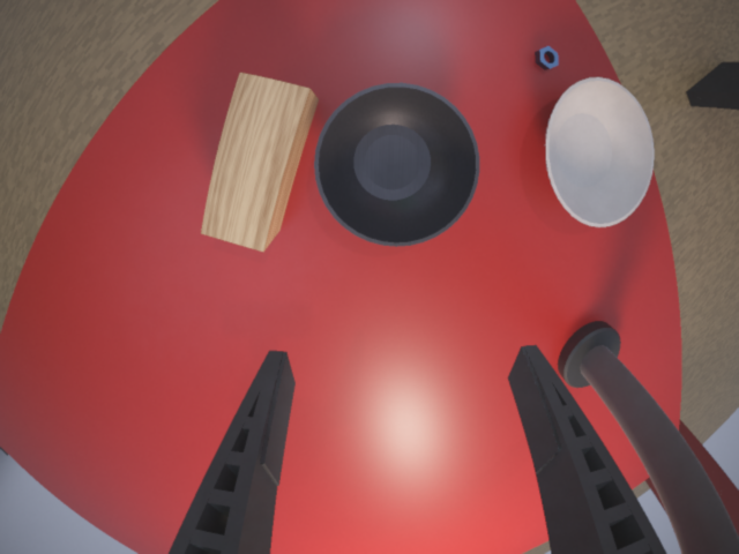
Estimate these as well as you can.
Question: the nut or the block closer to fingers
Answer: block

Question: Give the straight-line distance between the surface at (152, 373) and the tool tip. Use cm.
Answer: 37.7

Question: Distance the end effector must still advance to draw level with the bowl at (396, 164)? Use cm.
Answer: 20.9

